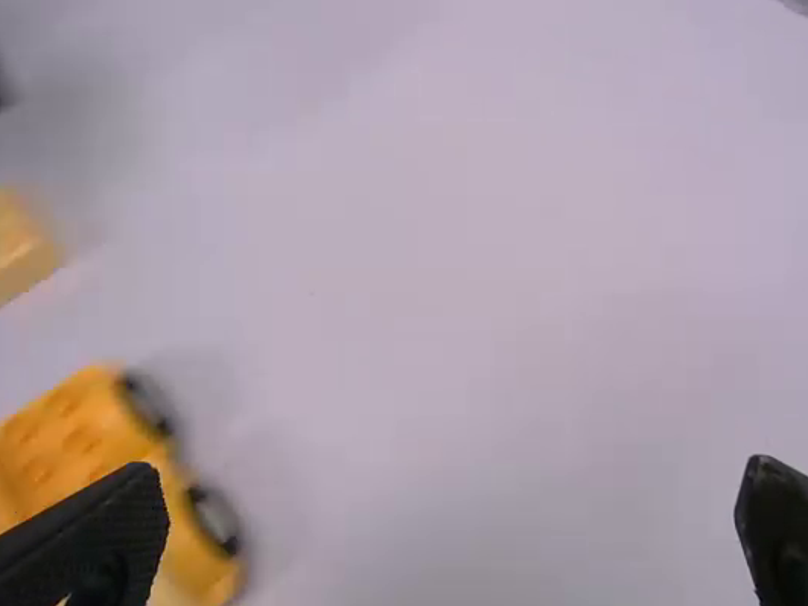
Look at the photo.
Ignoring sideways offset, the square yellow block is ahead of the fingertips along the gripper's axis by 139 mm.
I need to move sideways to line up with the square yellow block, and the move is 172 mm left.
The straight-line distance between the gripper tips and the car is 149 mm.
